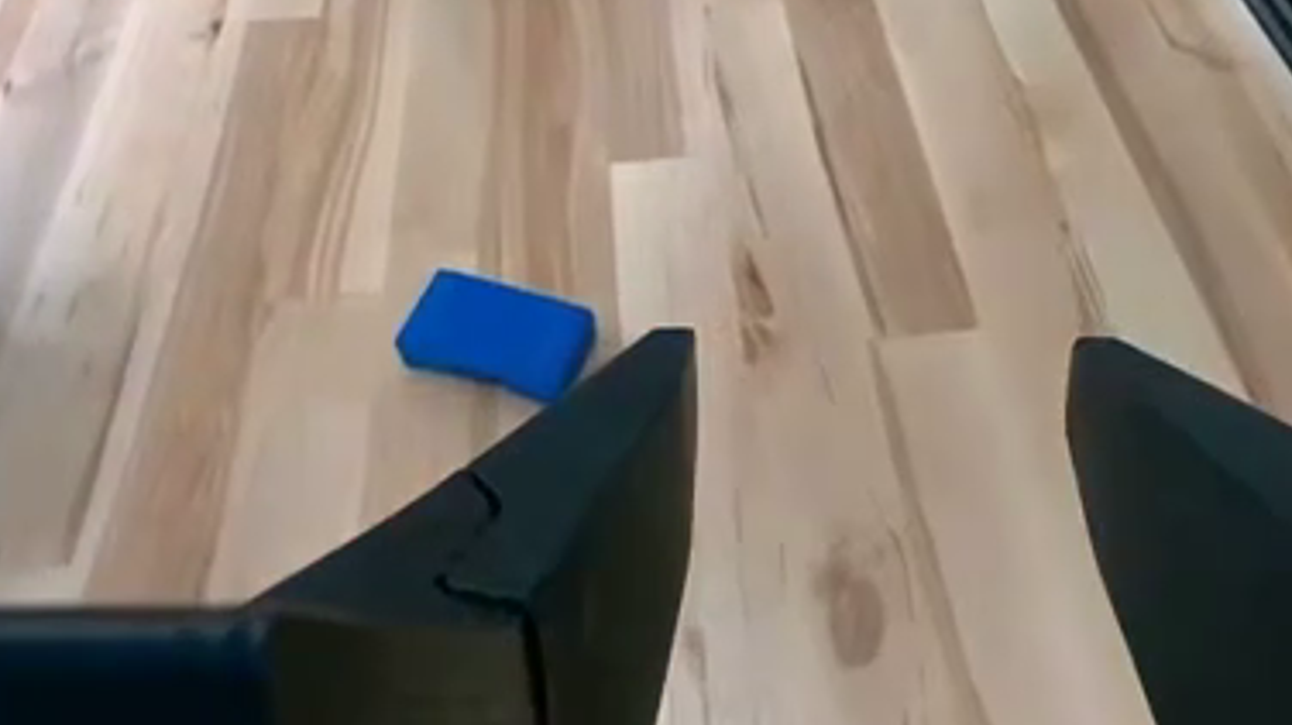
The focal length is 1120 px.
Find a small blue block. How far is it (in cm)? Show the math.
Location: (496, 335)
Opposite edges: (484, 379), (509, 286)
Span in the image = √((509 − 484)² + (379 − 286)²) = 96 px
True span ≈ 3.4 cm
Depth = focal length × true span / span in the image = 1120 × 3.4 / 96 = 39.7 cm
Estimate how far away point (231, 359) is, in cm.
39.8
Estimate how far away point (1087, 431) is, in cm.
10.0
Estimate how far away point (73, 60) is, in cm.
49.9
